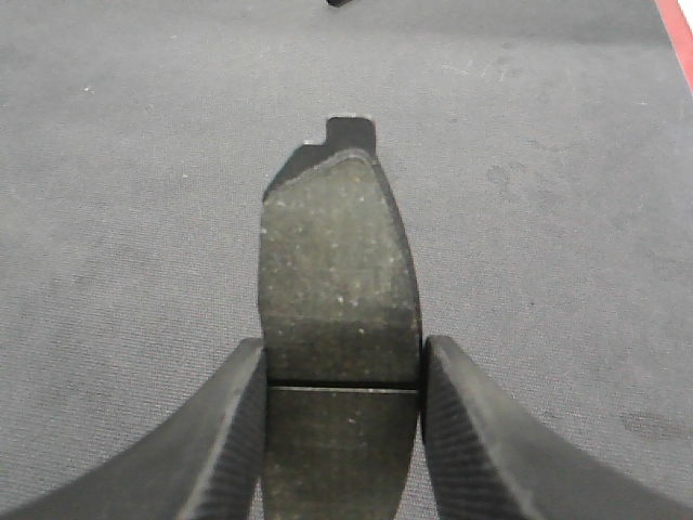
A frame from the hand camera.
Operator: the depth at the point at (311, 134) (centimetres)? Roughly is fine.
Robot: Approximately 51 centimetres
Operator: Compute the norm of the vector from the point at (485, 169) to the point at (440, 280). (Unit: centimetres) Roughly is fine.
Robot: Approximately 13 centimetres
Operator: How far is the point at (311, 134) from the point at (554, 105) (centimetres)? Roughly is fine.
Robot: Approximately 24 centimetres
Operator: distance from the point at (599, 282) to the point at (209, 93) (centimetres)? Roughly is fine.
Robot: Approximately 40 centimetres
